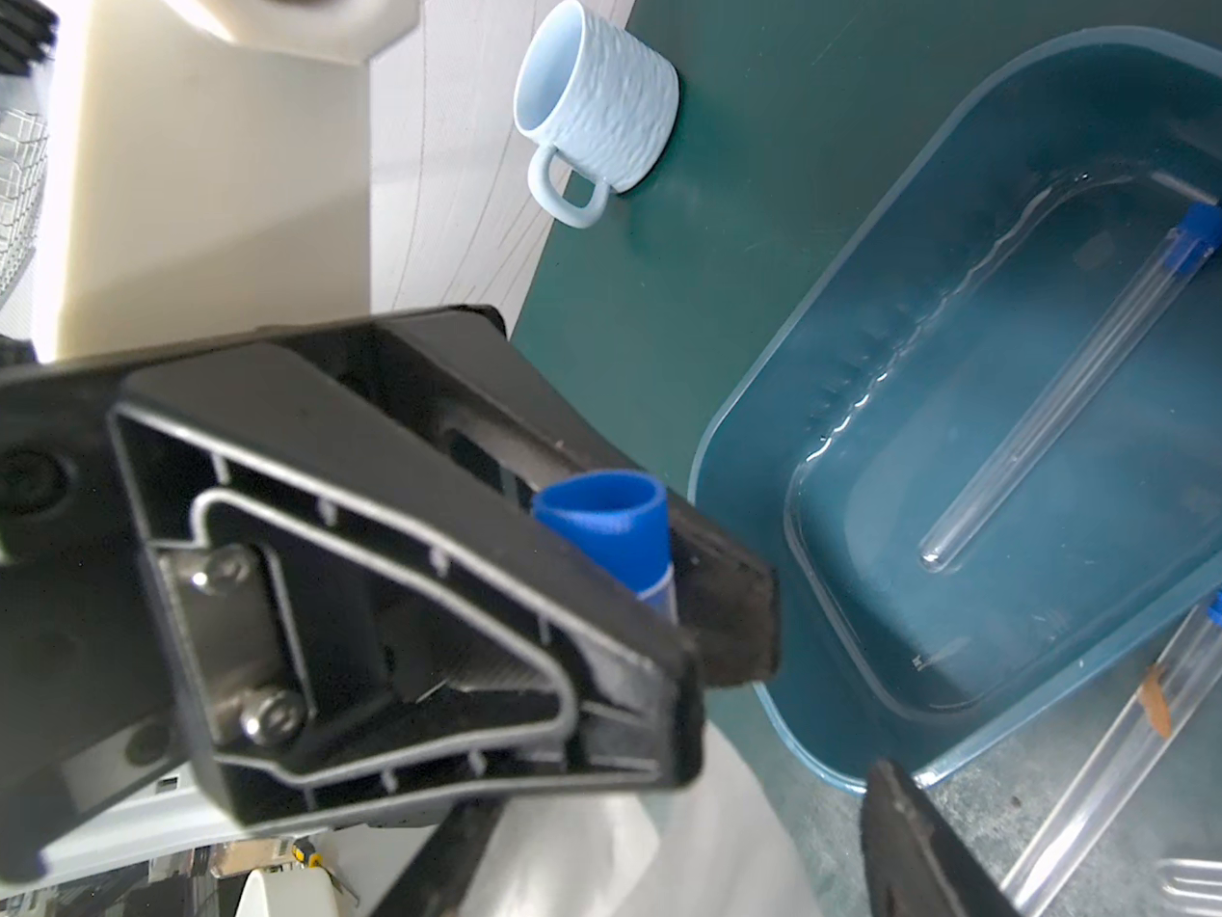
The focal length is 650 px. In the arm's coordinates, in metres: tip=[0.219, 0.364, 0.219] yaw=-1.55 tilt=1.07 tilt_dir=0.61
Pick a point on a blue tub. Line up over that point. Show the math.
Blue tub: pixel (831, 320)
Spot straight below the gripper: (1105, 743)
Gap right in the picture ≈ -0.060 m
Gap up in the picture ≈ 0.158 m
Picture right, in the arm's axes = (cos(yaw), sin(yaw)) = (cos(-1.55), sin(-1.55)) = (0.021, -1.000)
Picture up, in the arm's axes = (-sin(yaw), cos(yaw)) = (1.000, 0.021)
Move = gap right * picture right + gap up * picture up = -0.060 * (0.021, -1.000) + 0.158 * (1.000, 0.021) = (0.157, 0.063) m
New position = tip + move = (0.219, 0.364) + (0.157, 0.063) = (0.376, 0.427) m
Length of the move = sqrt(0.157^2 + 0.063^2) = 0.169 m
Lined up already (within 0.02 m)? 0.169 >= 0.02, so no
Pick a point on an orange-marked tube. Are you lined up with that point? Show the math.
Orange-marked tube: pixel (1134, 733)
Spot straight below the gripper: (1105, 743)
Gap right in the picture ≈ 0.009 m
Gap up in the picture ≈ 0.004 m
Picture right, in the arm's axes = (cos(yaw), sin(yaw)) = (cos(-1.55), sin(-1.55)) = (0.021, -1.000)
Picture up, in the arm's axes = (-sin(yaw), cos(yaw)) = (1.000, 0.021)
Move = gap right * picture right + gap up * picture up = 0.009 * (0.021, -1.000) + 0.004 * (1.000, 0.021) = (0.004, -0.009) m
New position = tip + move = (0.219, 0.364) + (0.004, -0.009) = (0.223, 0.355) m
Length of the move = sqrt(0.004^2 + (-0.009)^2) = 0.010 m
Lined up (within 0.02 m)? 0.010 < 0.02, so yes
